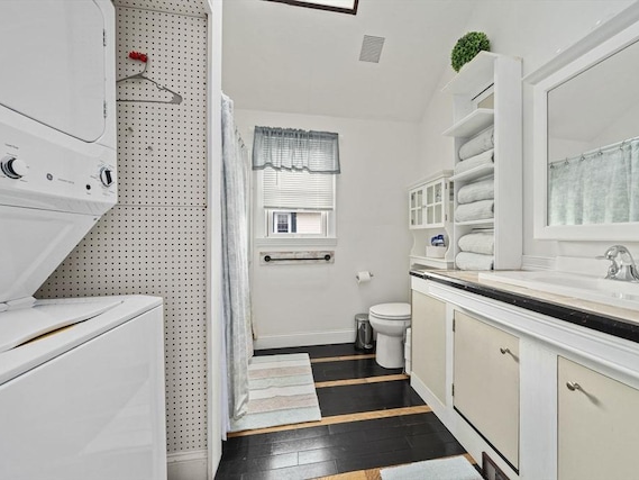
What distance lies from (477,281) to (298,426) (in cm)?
131

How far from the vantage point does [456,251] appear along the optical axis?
2077mm

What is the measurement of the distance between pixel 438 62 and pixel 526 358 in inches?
96.3

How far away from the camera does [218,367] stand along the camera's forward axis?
55.3 inches

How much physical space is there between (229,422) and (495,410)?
4.69ft

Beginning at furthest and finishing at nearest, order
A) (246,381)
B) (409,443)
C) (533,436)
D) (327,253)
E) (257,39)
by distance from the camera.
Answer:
(327,253)
(257,39)
(246,381)
(409,443)
(533,436)

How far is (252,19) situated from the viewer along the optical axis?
2138 millimetres

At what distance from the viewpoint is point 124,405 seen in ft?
2.60

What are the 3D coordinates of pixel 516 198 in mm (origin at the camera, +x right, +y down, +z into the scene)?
(1187, -250, 1606)

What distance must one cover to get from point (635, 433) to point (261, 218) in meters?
2.63

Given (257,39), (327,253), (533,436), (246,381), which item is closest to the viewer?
(533,436)

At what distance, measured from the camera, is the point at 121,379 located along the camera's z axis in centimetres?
79

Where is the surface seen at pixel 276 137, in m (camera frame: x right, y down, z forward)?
(-0.41, -1.00, 2.74)

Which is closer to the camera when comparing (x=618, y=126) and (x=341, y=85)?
(x=618, y=126)

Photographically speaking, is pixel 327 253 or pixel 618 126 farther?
pixel 327 253

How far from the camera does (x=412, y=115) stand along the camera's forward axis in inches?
112

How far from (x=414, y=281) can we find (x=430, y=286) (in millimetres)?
265

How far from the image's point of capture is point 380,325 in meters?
2.30

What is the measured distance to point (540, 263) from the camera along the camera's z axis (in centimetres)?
151

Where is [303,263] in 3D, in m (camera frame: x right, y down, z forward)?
(-0.15, 0.24, 2.84)

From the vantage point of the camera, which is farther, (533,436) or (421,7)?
(421,7)

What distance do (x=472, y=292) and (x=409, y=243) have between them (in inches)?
68.5

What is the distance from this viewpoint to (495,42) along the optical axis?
1.82 m
